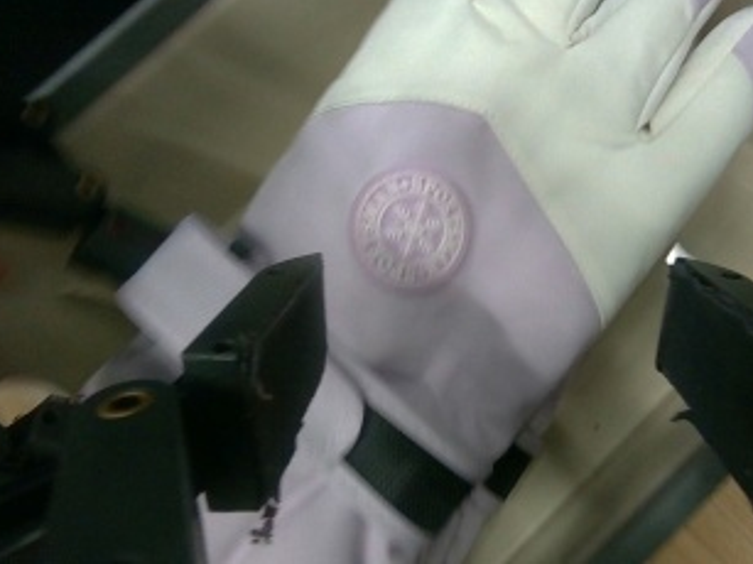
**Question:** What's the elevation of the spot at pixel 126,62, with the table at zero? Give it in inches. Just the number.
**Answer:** 2.6

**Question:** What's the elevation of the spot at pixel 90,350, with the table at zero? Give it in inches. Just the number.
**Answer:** 0.8

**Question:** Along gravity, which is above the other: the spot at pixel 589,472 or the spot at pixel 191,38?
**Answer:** spot at pixel 191,38

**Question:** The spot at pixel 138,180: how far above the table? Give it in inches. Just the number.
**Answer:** 1.4

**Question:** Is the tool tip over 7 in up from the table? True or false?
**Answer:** False.

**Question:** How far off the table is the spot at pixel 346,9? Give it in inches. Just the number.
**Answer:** 1.3

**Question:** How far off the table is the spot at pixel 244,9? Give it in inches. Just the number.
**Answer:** 2.2

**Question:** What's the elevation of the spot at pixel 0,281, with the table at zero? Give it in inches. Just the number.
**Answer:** 2.1

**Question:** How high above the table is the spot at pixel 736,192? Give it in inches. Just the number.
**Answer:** 0.0

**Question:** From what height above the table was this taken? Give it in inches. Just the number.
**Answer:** 7.3

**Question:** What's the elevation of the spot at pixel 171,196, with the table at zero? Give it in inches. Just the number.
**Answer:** 0.9

